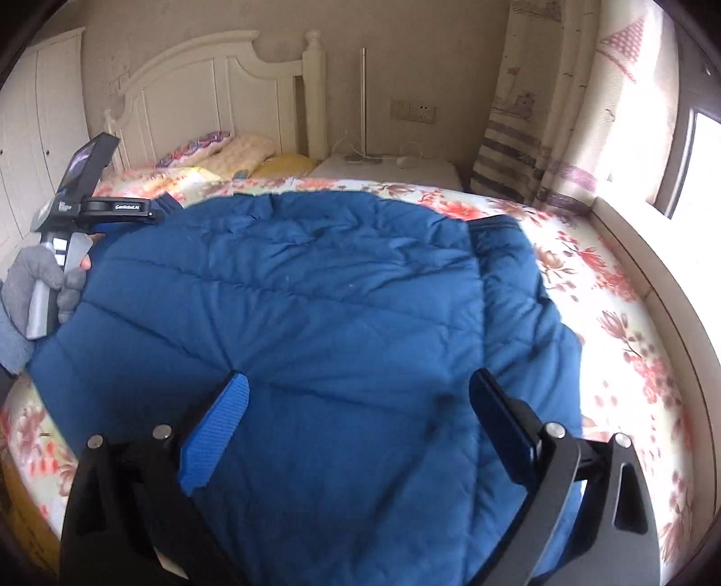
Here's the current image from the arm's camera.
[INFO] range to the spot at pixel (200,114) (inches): 38.4
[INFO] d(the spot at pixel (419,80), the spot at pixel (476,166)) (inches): 17.1
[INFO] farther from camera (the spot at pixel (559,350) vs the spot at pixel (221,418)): spot at pixel (559,350)
